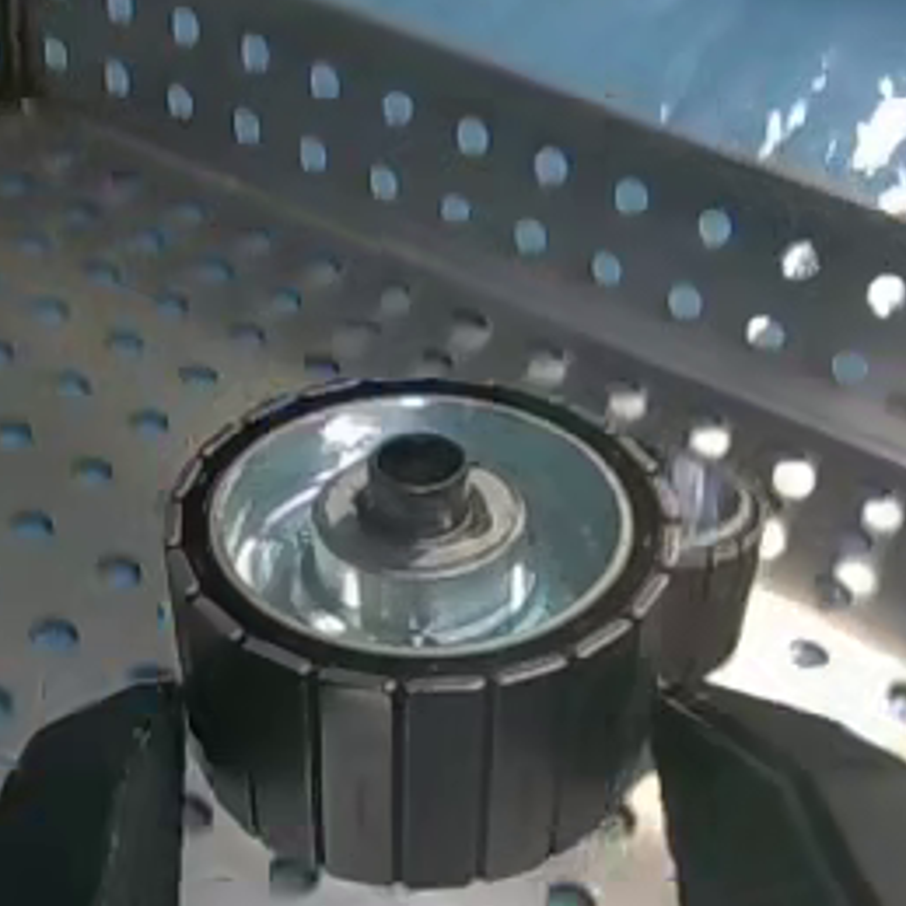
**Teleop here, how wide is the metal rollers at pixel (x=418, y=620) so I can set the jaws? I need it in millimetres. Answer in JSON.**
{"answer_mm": 35}

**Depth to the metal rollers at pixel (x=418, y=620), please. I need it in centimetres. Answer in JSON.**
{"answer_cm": 9.8}

